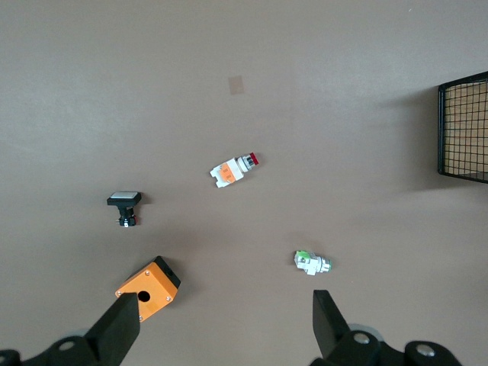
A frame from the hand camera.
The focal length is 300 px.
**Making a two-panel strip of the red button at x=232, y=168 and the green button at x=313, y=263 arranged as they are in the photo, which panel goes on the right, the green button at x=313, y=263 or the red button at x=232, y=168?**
the green button

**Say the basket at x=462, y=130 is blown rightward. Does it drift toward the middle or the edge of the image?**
the edge

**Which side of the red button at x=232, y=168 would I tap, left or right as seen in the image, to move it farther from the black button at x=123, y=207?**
left

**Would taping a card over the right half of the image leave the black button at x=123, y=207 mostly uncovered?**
yes

